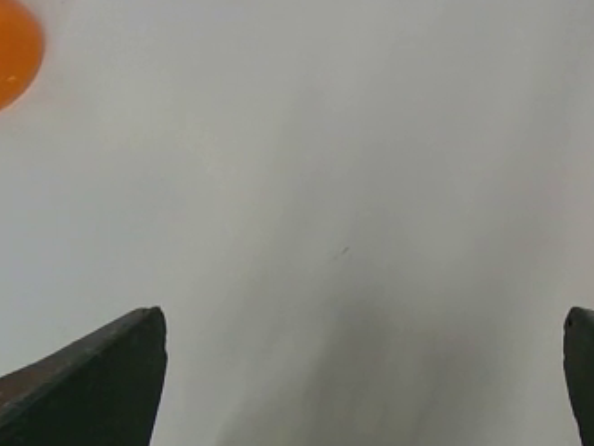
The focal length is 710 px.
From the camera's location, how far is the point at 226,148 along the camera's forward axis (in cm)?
41.1

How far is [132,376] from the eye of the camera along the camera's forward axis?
0.434 feet

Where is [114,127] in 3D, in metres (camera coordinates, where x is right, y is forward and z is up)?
(-0.107, 0.434, 0.057)

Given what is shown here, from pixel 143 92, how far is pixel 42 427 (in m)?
0.360

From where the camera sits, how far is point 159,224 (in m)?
0.405

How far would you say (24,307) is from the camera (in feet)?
1.336

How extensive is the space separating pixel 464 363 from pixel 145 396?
233 millimetres

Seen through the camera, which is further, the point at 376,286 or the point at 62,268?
the point at 62,268

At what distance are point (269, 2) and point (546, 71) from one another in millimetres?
171

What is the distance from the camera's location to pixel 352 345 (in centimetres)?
35.7

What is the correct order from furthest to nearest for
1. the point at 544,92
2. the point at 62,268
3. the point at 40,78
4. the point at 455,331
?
the point at 40,78 → the point at 62,268 → the point at 544,92 → the point at 455,331

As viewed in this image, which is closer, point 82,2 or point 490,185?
point 490,185

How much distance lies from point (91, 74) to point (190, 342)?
18.4 cm

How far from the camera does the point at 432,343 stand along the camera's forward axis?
1.142 ft

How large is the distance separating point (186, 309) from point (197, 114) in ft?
0.382

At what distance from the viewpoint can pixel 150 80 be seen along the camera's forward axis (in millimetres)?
439

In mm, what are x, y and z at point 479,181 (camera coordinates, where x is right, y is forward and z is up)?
(97, 370, 22)

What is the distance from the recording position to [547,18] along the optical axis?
39.2cm

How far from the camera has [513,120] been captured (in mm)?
376

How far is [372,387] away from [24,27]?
0.304 meters

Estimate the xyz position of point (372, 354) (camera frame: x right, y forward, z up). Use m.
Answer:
(0.039, 0.353, -0.067)

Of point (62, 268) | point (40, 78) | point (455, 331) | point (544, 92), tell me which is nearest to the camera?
point (455, 331)
